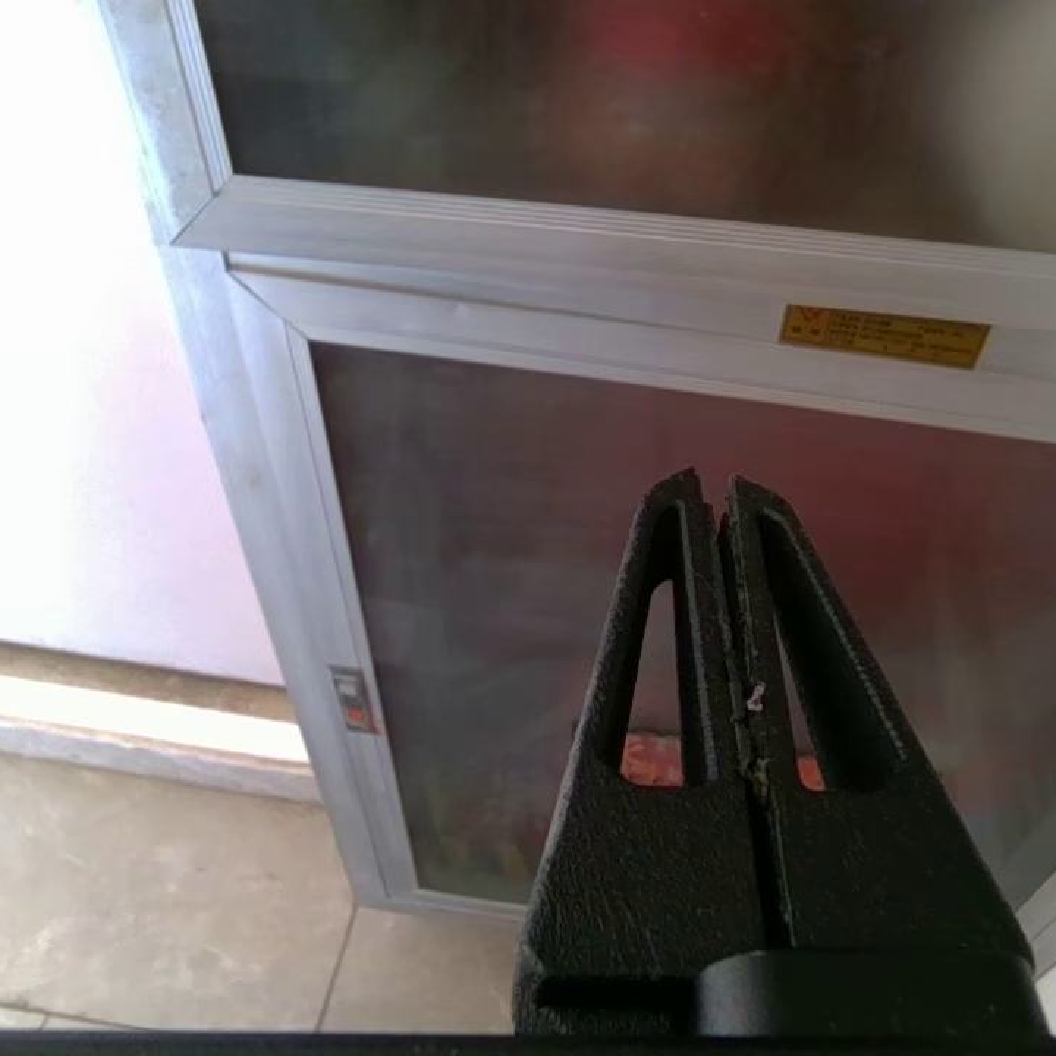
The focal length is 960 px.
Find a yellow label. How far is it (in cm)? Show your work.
Pixel: (883, 335)
Edge pixels: (781, 326), (982, 347)
Span in the image = sqrt((982 - 781)**2 + (347 - 326)**2) = 202 px
True span ~ 8.8 cm
Distance = focal length * true span / span in the image = 960 * 8.8 / 202 = 41.8 cm
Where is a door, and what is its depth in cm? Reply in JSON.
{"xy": [1009, 116], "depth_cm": 35.5}
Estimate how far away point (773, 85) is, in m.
0.36
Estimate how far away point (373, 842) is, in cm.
87.7
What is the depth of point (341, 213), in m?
0.42
